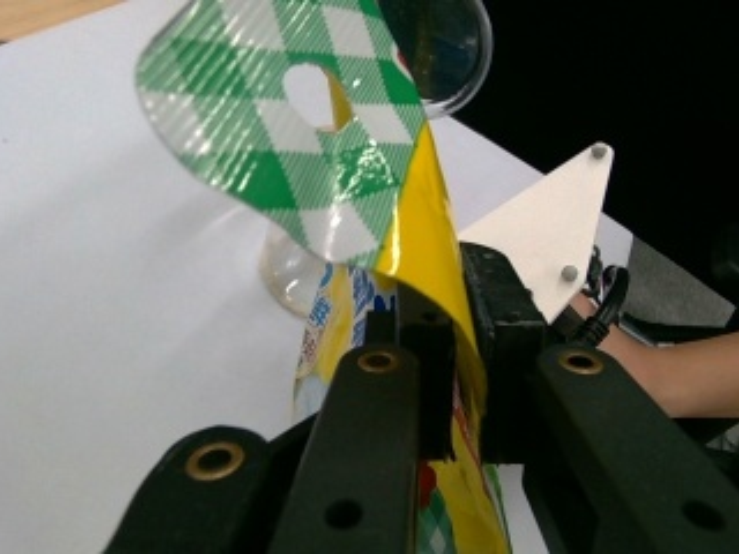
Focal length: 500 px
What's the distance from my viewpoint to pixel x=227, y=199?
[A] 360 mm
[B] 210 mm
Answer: A
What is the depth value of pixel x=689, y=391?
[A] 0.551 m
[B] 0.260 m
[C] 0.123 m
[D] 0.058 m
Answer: B
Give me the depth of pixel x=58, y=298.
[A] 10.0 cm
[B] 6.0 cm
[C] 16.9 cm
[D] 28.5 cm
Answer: D
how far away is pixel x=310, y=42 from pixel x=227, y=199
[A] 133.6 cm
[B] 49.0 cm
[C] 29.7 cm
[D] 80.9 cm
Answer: C
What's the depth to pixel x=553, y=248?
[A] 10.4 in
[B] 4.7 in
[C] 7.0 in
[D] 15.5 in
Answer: C
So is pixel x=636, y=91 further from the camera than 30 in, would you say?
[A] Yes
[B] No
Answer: A
